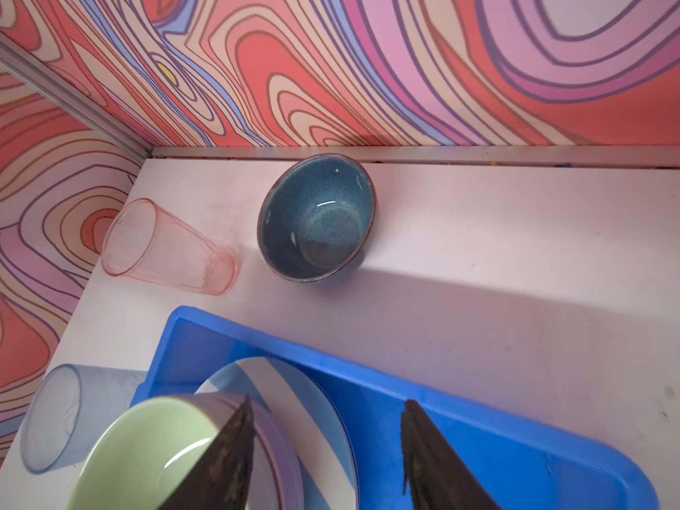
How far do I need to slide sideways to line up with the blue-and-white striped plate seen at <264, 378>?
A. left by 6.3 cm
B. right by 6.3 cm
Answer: A
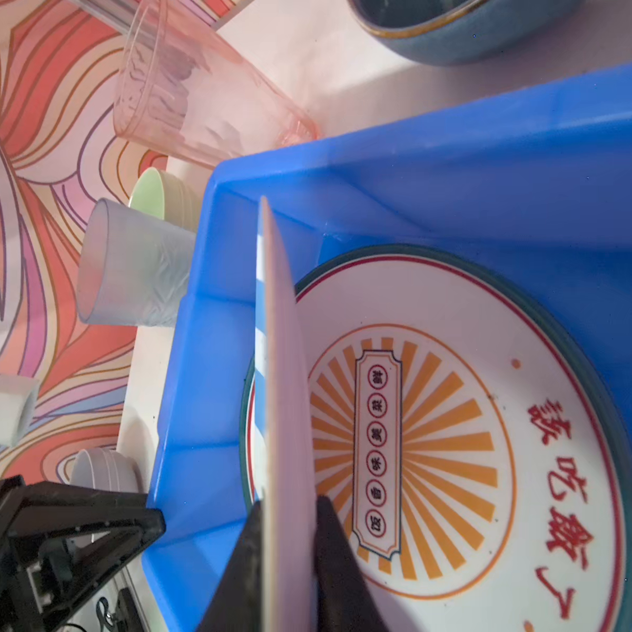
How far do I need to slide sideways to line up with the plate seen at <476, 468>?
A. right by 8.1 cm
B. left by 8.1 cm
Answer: A
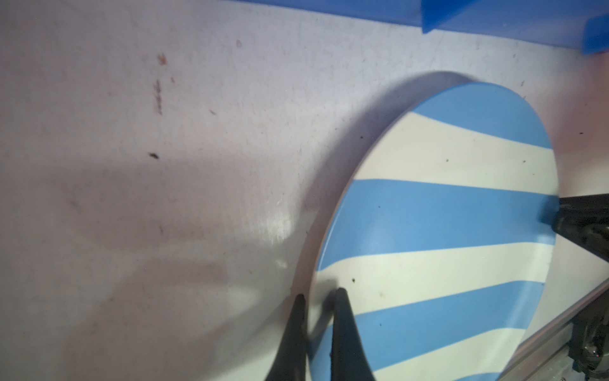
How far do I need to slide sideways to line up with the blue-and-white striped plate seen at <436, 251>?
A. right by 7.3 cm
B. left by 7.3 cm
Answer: A
